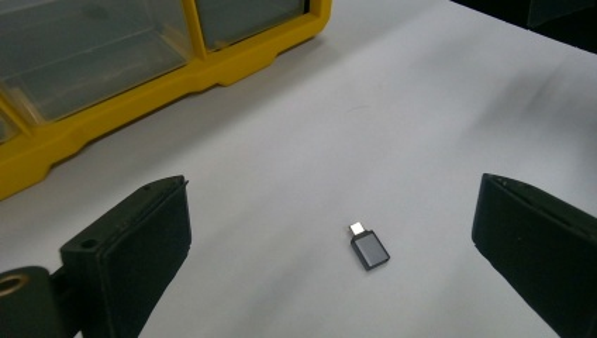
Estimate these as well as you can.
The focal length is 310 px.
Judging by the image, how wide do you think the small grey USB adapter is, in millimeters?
Around 14 mm.

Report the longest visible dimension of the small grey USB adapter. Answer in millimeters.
Around 26 mm.

